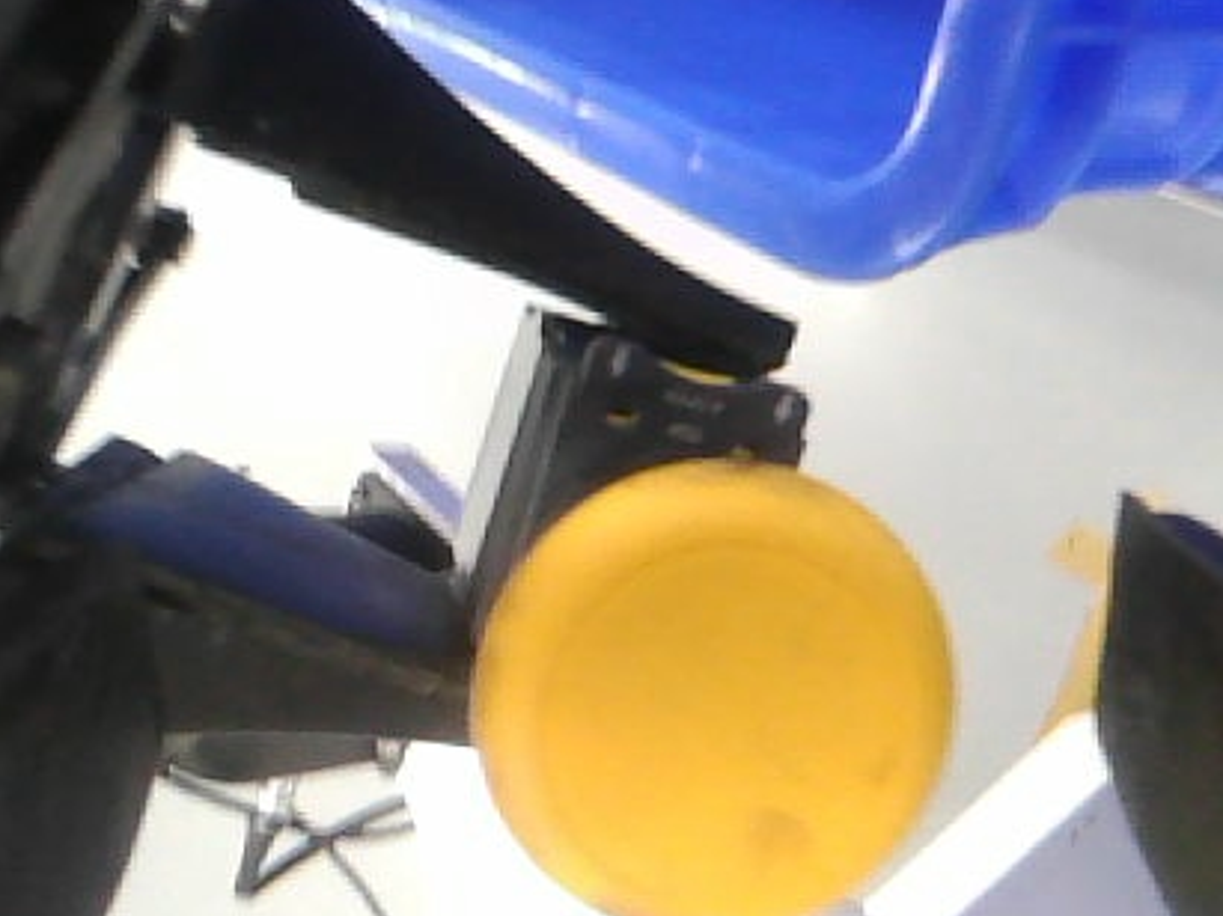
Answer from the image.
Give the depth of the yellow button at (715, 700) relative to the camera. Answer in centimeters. 11.9
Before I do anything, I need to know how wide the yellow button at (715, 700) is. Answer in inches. 1.5
